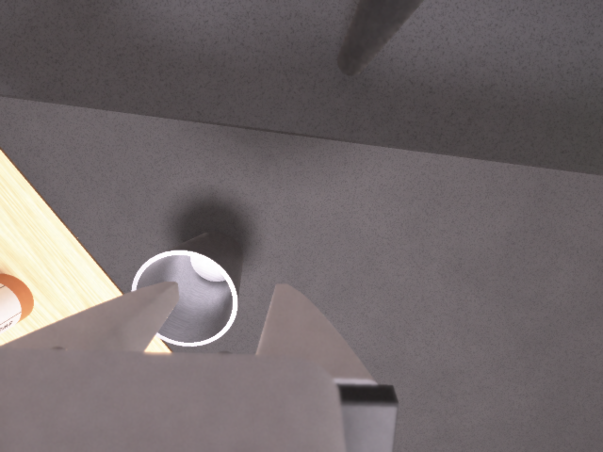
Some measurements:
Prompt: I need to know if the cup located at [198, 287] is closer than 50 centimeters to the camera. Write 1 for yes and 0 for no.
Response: 1

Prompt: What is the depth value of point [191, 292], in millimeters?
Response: It's 286 millimeters away.

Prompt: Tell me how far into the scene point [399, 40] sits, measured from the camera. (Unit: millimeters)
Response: Looks like 961 millimeters.

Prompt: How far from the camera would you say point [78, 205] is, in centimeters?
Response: The depth is 29.6 centimeters.

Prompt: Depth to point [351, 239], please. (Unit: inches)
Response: About 11.9 inches from the camera.

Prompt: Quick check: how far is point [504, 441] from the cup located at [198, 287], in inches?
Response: It comes to 14.7 inches.

